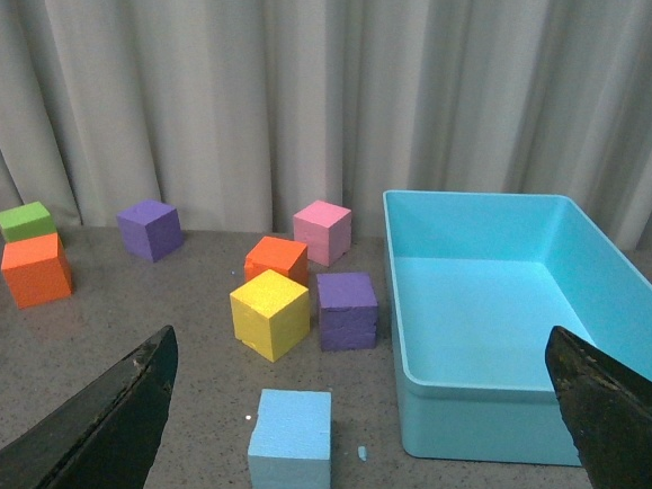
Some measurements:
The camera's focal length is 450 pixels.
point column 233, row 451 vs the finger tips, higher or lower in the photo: lower
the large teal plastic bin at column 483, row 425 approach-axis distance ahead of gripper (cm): 14.3
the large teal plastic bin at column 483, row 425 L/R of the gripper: right
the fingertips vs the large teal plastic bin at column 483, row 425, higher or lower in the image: higher
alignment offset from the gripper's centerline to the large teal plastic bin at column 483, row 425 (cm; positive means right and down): [11.7, 21.9]
